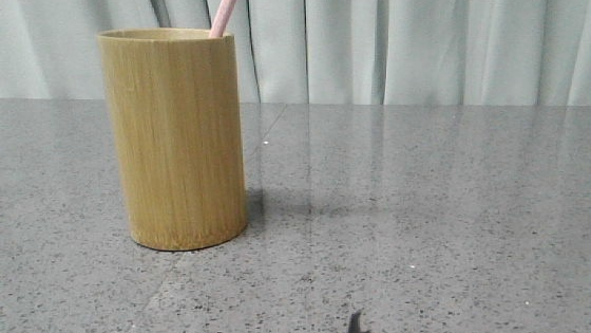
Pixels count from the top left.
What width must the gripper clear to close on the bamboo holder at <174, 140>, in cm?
About 8 cm across.

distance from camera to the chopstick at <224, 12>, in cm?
About 31 cm from the camera.

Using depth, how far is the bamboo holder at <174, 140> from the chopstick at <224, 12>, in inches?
About 3 in.

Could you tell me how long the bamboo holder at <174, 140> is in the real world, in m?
Approximately 0.15 m.

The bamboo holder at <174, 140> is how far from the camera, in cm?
Close to 31 cm.

